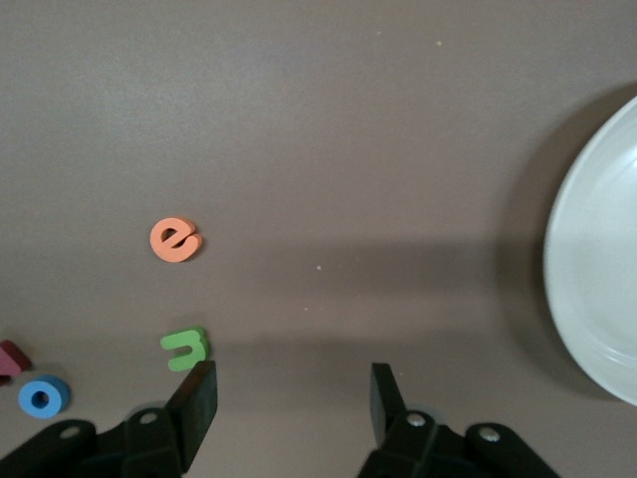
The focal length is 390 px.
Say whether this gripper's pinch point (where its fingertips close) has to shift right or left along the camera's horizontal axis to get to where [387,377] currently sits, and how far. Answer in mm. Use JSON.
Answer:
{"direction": "right", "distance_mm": 35}

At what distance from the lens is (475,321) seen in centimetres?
23.5

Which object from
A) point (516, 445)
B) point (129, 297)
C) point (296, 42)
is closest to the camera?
point (516, 445)

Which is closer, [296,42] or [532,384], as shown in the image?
[296,42]

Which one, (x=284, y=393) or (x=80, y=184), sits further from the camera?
(x=284, y=393)

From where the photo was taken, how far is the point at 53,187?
0.218 meters

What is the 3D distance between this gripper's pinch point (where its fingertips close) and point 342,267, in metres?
0.082

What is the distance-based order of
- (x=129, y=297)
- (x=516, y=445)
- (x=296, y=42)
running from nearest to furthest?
(x=516, y=445) → (x=296, y=42) → (x=129, y=297)

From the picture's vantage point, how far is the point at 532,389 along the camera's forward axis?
0.243 m

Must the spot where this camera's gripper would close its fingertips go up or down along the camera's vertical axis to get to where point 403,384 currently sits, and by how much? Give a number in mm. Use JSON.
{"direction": "down", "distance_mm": 31}

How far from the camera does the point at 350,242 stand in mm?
227

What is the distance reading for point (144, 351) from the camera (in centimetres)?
23.4

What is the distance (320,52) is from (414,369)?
195 millimetres

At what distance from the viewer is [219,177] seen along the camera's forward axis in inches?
8.63

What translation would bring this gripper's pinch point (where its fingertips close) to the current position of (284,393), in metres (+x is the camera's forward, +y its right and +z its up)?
(0.077, -0.012, -0.036)

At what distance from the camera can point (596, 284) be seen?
227mm

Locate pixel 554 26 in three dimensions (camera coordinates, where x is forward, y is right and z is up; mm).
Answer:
(210, 129, 118)

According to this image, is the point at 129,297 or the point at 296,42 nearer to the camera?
the point at 296,42

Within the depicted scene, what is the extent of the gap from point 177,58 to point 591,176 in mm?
238

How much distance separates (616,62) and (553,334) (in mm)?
161

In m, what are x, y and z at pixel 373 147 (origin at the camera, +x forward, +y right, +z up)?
(0.218, 0.030, 0.053)

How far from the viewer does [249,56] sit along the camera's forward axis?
209 mm

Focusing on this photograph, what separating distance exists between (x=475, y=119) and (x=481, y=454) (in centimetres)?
17.8

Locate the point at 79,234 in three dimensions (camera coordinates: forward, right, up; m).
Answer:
(0.222, -0.141, 0.004)

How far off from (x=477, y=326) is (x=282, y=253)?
5.02 inches

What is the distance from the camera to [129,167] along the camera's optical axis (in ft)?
0.713

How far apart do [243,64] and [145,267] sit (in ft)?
0.423
